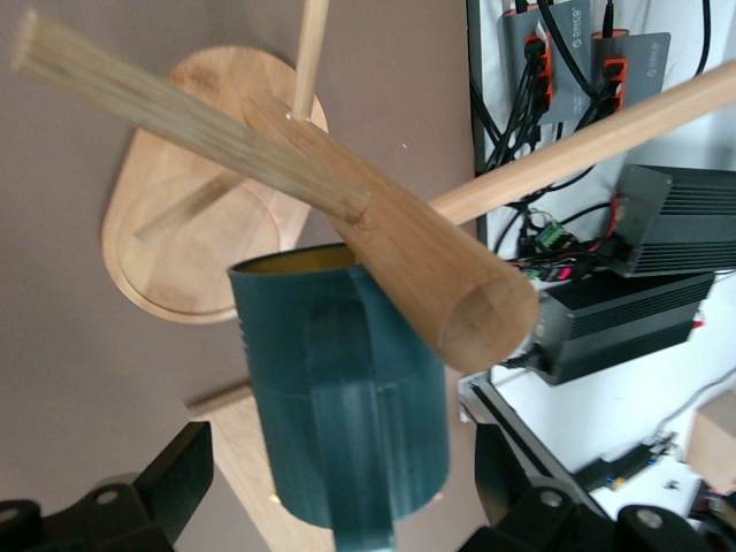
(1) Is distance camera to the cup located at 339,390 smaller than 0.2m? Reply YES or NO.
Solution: YES
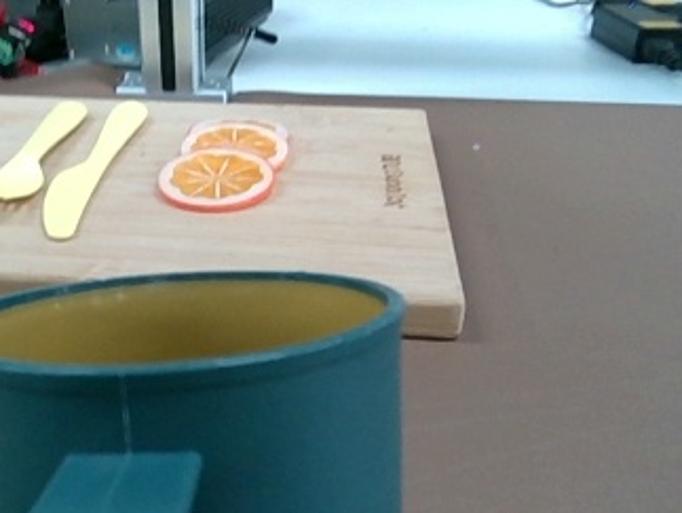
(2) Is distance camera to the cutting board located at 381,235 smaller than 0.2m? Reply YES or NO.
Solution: NO
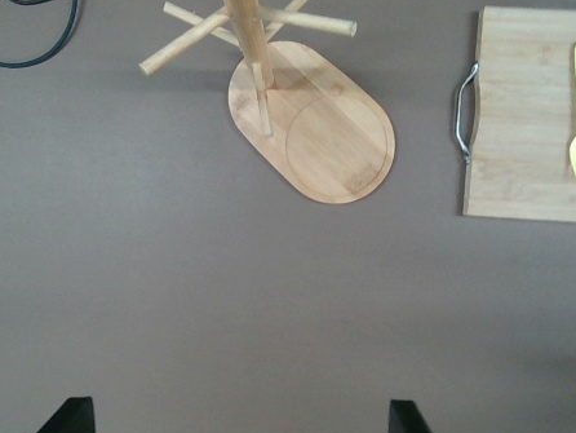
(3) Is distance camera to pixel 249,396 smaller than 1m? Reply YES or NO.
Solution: YES
